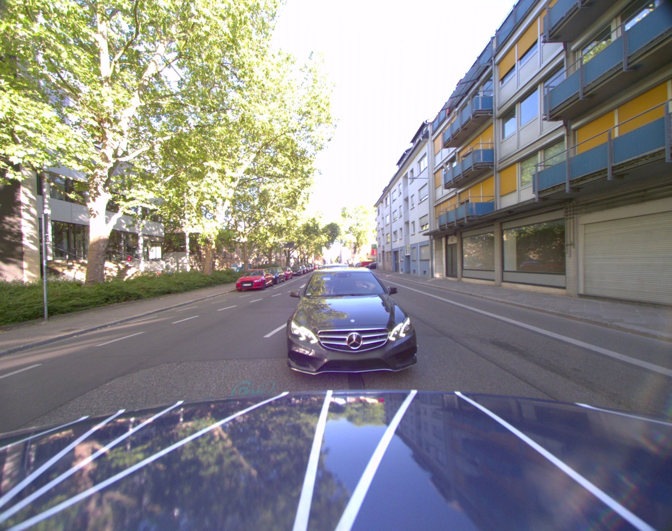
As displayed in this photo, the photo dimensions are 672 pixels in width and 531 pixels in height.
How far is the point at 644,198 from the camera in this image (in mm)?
7220

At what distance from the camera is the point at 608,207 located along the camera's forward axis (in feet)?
26.1

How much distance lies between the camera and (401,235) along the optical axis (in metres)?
32.1

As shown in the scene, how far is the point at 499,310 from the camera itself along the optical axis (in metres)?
8.68

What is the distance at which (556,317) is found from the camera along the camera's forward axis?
722 cm

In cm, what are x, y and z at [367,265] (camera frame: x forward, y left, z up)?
(5840, -734, -11)

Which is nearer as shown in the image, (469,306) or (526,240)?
(469,306)

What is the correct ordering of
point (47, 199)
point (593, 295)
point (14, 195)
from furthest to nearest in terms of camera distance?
point (47, 199), point (14, 195), point (593, 295)

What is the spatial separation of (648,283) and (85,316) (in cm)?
1750

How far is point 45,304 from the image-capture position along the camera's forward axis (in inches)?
291

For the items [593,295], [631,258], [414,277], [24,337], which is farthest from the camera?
[414,277]

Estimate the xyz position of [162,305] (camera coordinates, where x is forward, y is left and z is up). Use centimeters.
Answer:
(1085, 769, -179)

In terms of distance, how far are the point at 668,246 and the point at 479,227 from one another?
8.05 m

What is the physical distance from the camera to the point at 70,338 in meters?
6.26

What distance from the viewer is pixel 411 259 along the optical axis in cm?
2788

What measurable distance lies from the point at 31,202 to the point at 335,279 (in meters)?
19.4

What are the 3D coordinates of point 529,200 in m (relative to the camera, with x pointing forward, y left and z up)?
(11.24, -8.57, 2.87)

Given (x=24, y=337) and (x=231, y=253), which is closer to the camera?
(x=24, y=337)

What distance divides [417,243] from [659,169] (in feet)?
65.2

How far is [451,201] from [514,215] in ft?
23.2

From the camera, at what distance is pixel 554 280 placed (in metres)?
10.1

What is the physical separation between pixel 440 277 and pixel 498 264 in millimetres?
7779

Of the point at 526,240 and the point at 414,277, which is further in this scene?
the point at 414,277
